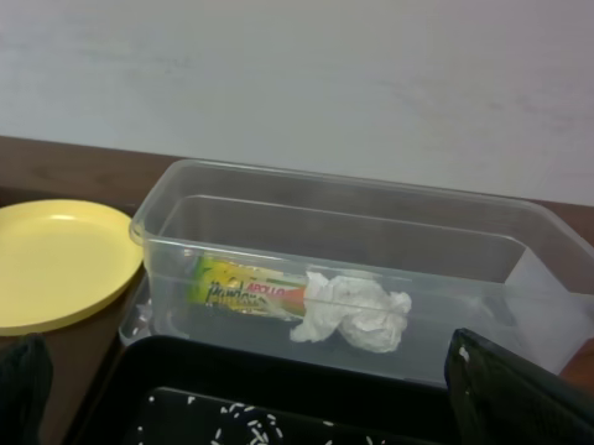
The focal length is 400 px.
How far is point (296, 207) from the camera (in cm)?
35.8
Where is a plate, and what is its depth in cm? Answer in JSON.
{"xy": [36, 263], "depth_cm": 36.7}
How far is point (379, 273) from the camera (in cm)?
24.4
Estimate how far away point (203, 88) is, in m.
0.57
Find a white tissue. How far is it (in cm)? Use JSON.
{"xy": [349, 304], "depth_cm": 25.9}
